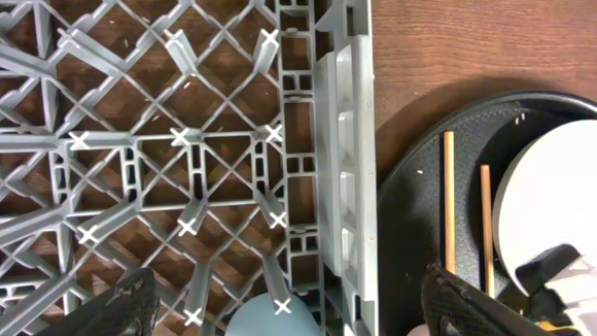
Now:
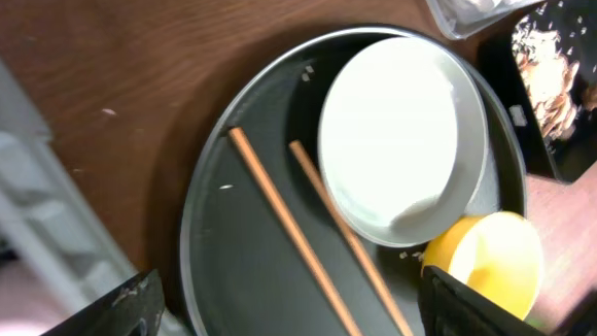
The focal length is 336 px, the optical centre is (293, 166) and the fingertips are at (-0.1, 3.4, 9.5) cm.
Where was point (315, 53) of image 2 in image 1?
[532, 106]
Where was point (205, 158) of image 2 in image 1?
[418, 145]
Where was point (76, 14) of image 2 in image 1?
[387, 1]
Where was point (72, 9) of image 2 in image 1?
out of view
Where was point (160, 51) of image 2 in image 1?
[424, 50]
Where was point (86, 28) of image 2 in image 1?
[388, 12]
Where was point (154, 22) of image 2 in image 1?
[432, 29]
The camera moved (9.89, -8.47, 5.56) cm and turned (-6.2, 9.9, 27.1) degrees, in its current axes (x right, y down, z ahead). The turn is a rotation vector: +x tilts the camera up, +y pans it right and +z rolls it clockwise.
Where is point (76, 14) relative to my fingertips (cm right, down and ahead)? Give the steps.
In image 1: (387, 1)
Lens distortion: small
With the camera's turn undone = (387, 1) rotated by (6.2, -9.9, -27.1) degrees = (235, -56)
Shift in x = 235 - 76 = 159 px
Pixels from centre = 235 - 293 = -58 px
Depth = (focal length × move right - pixels from centre × move ahead) / shift = (336 × 9.89 - (-58) × 5.56) / 159 = (3323.04 - (-322.48)) / 159 = 3645.52 / 159 = 22.9 cm
Right of the camera ≈ -15.0 cm
Down from the camera ≈ -10.5 cm
Offset = (right, down, depth) - fingertips = (-15.0, -10.5, 22.9) - (-0.1, 3.4, 9.5) = (-14.9, -13.9, 13.4) cm
Between the fingers? no
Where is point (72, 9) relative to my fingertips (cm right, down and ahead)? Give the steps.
In image 1: out of view, so can't triangulate
Estimated depth ≈ 22.3 cm
Right of the camera ≈ -14.9 cm
Down from the camera ≈ -10.6 cm
Offset = (right, down, depth) - fingertips = (-14.9, -10.6, 22.3) - (-0.1, 3.4, 9.5) = (-14.8, -14.0, 12.8) cm
Between the fingers? no
